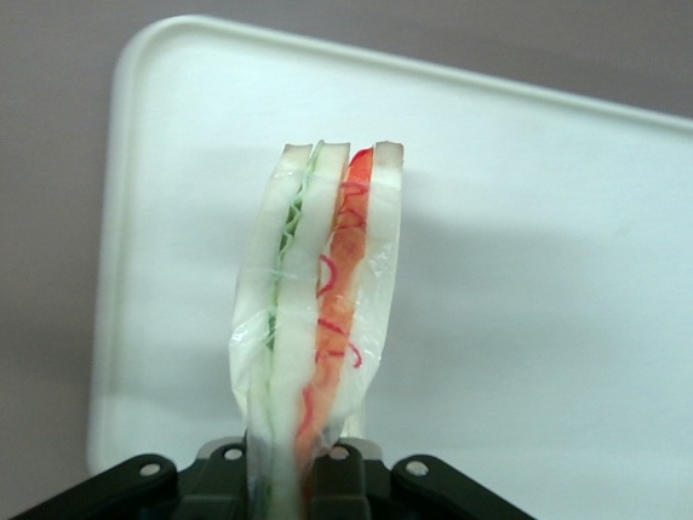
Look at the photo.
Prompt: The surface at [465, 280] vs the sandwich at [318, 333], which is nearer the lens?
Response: the sandwich at [318, 333]

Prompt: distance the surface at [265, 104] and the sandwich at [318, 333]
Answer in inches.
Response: about 5.7 in

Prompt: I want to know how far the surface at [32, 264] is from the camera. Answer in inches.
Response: about 9.6 in

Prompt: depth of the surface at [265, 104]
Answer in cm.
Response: about 22.5 cm

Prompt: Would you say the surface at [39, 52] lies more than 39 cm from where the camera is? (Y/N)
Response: N

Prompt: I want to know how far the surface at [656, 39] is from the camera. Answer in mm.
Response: about 225 mm

